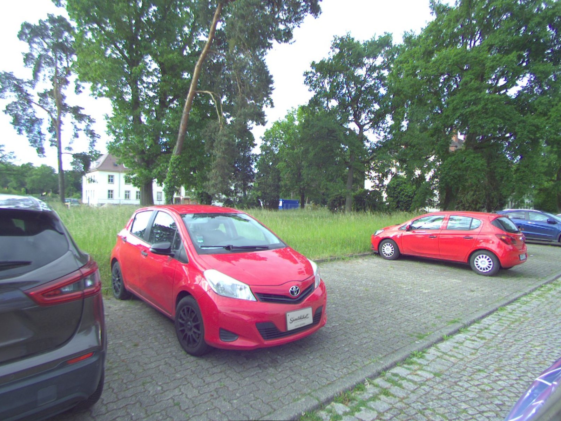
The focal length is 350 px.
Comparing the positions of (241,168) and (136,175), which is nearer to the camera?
(136,175)

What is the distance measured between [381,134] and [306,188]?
2522cm

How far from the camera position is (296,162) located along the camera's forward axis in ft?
185

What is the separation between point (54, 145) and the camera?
39.8m

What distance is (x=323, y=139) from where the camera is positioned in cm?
3343

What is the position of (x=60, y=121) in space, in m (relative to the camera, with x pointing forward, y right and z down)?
(40.08, -26.02, -10.12)

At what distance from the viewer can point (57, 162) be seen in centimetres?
3727

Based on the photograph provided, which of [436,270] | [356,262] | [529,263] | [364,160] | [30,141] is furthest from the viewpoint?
[30,141]

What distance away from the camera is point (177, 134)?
1073 inches

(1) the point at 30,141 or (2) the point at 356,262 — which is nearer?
(2) the point at 356,262

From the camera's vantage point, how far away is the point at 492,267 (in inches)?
332

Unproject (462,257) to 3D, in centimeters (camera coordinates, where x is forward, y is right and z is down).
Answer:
(895, 456, 114)

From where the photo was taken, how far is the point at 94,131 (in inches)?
1539

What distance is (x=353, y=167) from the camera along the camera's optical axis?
34.4 metres

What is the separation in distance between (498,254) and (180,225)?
25.1ft

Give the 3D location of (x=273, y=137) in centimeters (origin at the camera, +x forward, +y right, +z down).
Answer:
(5474, -112, -1116)

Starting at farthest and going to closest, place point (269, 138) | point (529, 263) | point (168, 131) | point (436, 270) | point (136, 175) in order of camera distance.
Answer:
1. point (269, 138)
2. point (168, 131)
3. point (136, 175)
4. point (529, 263)
5. point (436, 270)

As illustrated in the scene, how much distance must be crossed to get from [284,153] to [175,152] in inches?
1133

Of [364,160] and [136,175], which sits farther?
[364,160]

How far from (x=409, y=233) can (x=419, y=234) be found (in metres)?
0.29

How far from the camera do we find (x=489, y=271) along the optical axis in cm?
845

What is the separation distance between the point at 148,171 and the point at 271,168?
29.2 meters

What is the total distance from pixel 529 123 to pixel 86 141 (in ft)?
149
